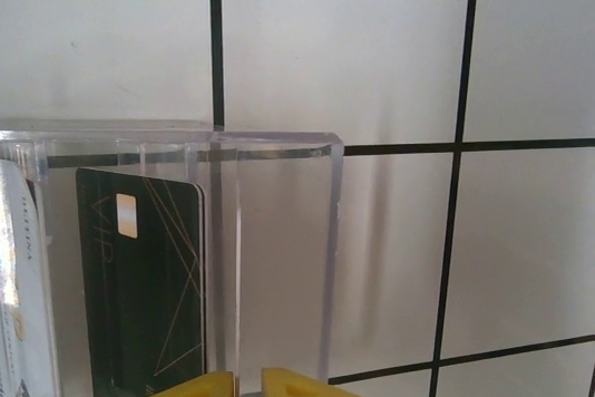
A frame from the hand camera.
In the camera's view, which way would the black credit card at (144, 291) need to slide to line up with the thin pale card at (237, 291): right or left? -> Right.
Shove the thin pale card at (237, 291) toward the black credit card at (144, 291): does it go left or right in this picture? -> Left.
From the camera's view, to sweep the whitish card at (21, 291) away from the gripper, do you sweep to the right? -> No.
